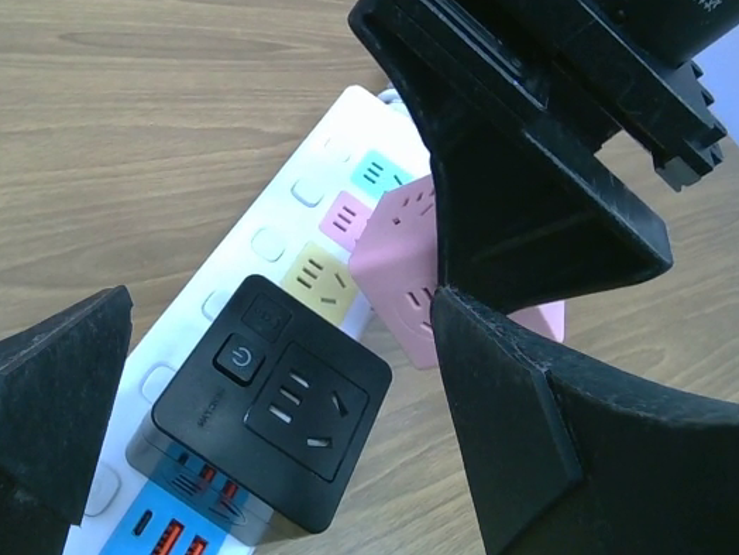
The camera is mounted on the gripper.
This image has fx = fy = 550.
**If I slice the image with a vertical cut through the gripper, which piece, left or right, would contain the power strip?**
Right

**If the black cube adapter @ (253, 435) were nudged toward the picture's centre line, which way would it travel, right or left?**
Right

**If the hand sits mid-frame, which side of it, left or right, has less room to spare because of the black cube adapter?**
Left

**If a depth image from this camera shows near things brighter, would the black cube adapter appear brighter than the power strip?**
Yes

